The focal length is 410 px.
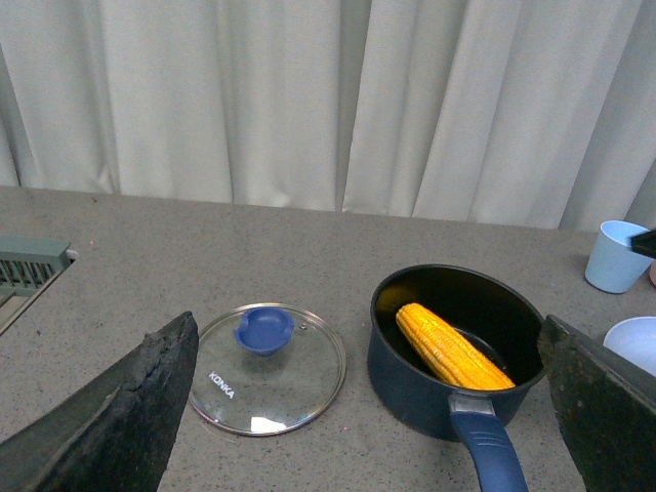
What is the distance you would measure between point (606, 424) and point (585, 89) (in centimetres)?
66.7

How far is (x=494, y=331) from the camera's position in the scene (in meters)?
0.453

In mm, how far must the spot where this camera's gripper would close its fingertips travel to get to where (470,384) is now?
290

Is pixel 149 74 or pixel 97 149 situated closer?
pixel 149 74

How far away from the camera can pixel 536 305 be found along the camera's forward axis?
0.552 m

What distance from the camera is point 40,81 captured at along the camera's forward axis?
627mm

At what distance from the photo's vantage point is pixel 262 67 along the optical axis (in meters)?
0.606

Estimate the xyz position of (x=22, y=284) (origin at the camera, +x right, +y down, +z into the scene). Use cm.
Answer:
(-46.3, 4.8, 61.4)

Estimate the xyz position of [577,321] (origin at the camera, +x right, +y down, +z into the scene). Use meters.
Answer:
(0.328, 0.090, 0.532)

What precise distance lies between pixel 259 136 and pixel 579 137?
509mm

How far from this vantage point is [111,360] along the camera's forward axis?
43.2 centimetres

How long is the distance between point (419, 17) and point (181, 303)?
0.500 meters

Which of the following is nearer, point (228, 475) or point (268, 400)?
point (228, 475)

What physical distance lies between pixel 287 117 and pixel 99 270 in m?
0.353

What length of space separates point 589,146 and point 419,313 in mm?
477

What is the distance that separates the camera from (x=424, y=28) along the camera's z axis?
570mm

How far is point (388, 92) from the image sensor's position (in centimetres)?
60.3

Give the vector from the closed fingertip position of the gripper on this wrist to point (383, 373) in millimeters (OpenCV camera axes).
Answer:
(42, 94, 281)

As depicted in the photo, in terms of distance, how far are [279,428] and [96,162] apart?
1.942ft

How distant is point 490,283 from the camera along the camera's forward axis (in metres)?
0.440

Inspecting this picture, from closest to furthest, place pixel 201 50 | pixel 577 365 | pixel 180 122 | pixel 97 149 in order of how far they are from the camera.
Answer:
pixel 577 365, pixel 201 50, pixel 180 122, pixel 97 149

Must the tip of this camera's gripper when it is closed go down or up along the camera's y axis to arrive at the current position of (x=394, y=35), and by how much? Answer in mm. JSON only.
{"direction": "up", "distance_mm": 318}

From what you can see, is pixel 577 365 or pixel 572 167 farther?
pixel 572 167

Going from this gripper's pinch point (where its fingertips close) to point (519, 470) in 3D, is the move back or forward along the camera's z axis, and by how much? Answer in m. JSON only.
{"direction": "forward", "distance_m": 0.170}

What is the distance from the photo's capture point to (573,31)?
1.834ft

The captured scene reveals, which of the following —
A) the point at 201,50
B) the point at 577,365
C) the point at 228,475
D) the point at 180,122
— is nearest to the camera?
the point at 577,365

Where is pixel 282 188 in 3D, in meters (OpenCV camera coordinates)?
(-0.079, -0.113, 0.715)
